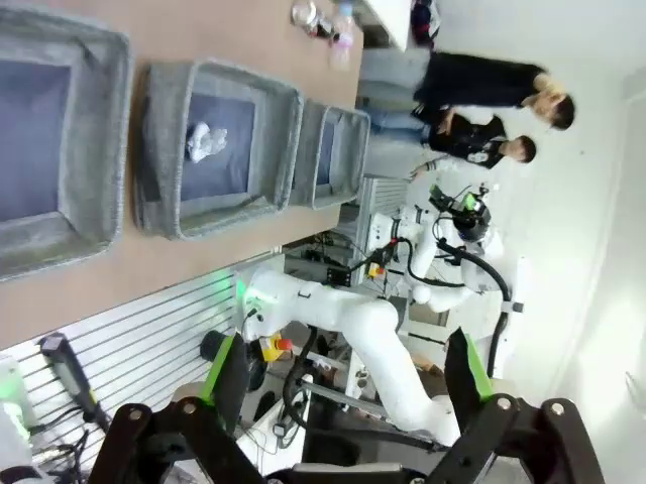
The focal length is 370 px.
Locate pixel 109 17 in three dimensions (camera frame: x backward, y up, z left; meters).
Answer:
(-0.304, 0.263, 0.248)

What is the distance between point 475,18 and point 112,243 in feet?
10.753

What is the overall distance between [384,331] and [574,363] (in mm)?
3088

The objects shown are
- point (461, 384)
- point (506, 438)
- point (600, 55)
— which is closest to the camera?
point (506, 438)

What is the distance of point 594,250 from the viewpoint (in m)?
2.785

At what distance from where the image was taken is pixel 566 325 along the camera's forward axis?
2991mm

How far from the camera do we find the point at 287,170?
0.632 metres

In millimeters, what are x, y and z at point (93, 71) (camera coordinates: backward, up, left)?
(-298, 187, 247)

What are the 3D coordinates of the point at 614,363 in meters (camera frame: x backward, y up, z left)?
(-2.059, -0.880, -2.182)

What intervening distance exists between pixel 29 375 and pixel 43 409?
0.072 metres

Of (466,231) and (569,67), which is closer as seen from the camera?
(466,231)

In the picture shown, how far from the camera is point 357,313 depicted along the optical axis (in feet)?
2.760

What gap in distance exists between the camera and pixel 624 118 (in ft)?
7.867

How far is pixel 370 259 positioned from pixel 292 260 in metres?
0.520

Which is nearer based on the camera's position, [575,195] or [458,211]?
[458,211]

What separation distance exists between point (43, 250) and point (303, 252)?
235.9 cm

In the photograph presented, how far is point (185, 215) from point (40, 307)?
0.804ft

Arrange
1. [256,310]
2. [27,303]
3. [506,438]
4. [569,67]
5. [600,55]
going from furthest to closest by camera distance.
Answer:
[569,67]
[600,55]
[256,310]
[27,303]
[506,438]

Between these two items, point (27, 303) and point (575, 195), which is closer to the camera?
point (27, 303)

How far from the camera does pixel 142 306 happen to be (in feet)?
2.113

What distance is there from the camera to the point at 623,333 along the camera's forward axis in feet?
6.745

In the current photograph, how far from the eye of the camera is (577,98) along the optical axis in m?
2.568

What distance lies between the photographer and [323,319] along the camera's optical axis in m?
0.910
